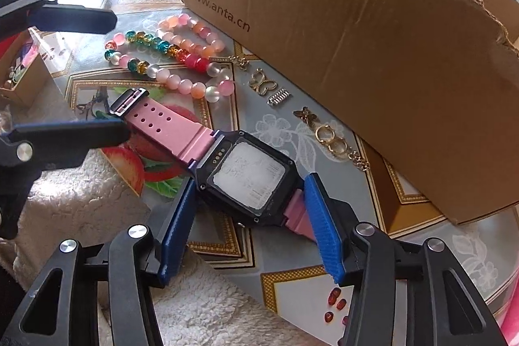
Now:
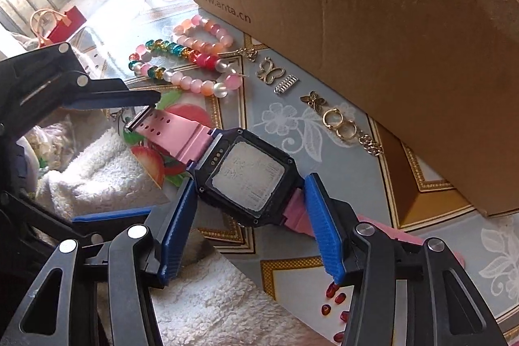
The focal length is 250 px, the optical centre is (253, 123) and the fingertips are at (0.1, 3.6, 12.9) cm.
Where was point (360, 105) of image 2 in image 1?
[349, 124]
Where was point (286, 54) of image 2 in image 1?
[280, 68]
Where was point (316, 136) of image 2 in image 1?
[310, 150]
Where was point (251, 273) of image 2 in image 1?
[250, 287]
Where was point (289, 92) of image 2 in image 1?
[282, 105]
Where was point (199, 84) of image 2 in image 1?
[189, 85]
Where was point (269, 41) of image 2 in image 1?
[264, 53]
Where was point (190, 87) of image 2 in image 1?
[178, 87]
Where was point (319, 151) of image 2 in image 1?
[313, 164]
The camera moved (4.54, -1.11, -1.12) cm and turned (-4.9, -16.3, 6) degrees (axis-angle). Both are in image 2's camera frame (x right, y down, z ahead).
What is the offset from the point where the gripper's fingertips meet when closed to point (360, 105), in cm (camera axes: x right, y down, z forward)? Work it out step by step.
Match in image 1: (349, 124)
Lens distortion: small
Corrected for the turn = (349, 124) rotated by (4.9, 16.3, -6) degrees = (443, 85)
Parallax in x = 443 − 360 = 83 px
Pixels from centre = 443 − 253 = 190 px
Depth = (focal length × move right − pixels from centre × move ahead) ÷ parallax = (250 × 4.54 − 190 × (-1.12)) ÷ 83 = (1135 − (-212.8)) ÷ 83 = 1347.8 ÷ 83 = 16.2 cm
Right of the camera ≈ 7.4 cm
Down from the camera ≈ -1.2 cm
Offset = (right, down, depth) − fingertips = (7.4, -1.2, 16.2) − (0.1, 3.6, 12.9) = (7.3, -4.8, 3.3) cm
Between the fingers? no
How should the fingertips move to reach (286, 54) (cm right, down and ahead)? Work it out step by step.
Match in image 1: (280, 68)
Lens distortion: small
Corrected for the turn = (280, 68) rotated by (4.9, 16.3, -6) degrees = (350, 33)
Parallax in x = 350 − 286 = 64 px
Pixels from centre = 350 − 253 = 97 px
Depth = (focal length × move right − pixels from centre × move ahead) ÷ parallax = (250 × 4.54 − 97 × (-1.12)) ÷ 64 = (1135 − (-108.64)) ÷ 64 = 1243.64 ÷ 64 = 19.4 cm
Right of the camera ≈ 2.6 cm
Down from the camera ≈ -5.6 cm
Offset = (right, down, depth) − fingertips = (2.6, -5.6, 19.4) − (0.1, 3.6, 12.9) = (2.5, -9.2, 6.5) cm
Between the fingers? no
